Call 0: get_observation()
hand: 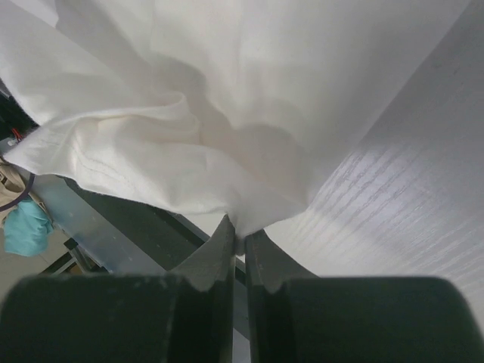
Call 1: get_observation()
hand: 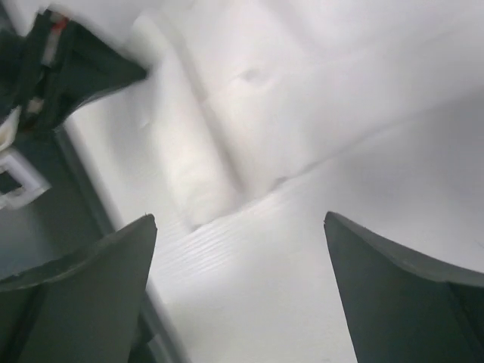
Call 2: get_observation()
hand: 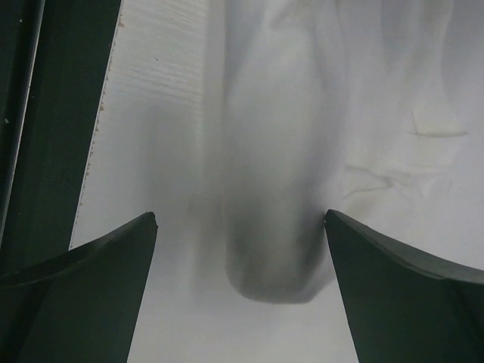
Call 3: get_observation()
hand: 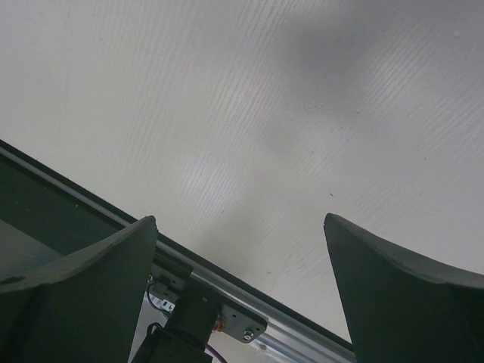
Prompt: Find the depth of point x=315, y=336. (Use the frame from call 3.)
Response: 41.5cm.

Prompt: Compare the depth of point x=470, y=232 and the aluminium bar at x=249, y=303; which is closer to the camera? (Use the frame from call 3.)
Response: Point x=470, y=232.

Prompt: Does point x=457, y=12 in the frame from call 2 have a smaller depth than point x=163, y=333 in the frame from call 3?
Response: Yes.

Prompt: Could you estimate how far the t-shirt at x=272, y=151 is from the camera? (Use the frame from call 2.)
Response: 17.1cm.

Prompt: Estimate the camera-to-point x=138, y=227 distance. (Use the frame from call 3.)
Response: 12.3cm.

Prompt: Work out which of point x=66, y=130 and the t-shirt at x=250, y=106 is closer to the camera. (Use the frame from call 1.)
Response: The t-shirt at x=250, y=106.

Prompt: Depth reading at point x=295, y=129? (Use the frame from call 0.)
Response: 14.0cm.

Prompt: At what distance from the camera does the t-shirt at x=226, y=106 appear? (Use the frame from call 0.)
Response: 15.7cm.

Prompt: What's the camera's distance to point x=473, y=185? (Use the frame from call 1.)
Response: 21.6cm.

